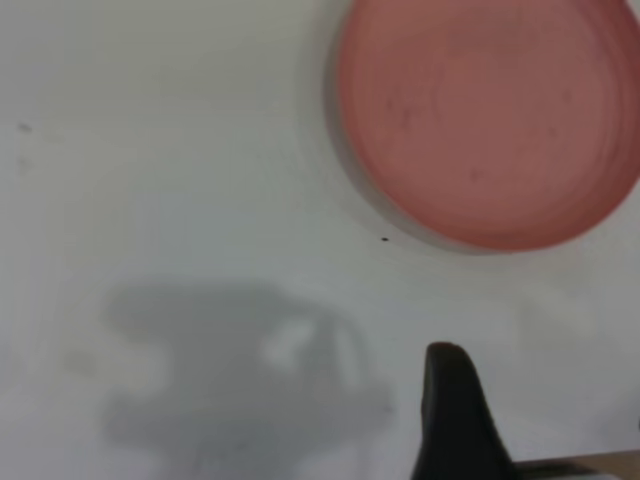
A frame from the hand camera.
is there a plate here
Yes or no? yes
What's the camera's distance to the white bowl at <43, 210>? I can't find the white bowl in this picture.
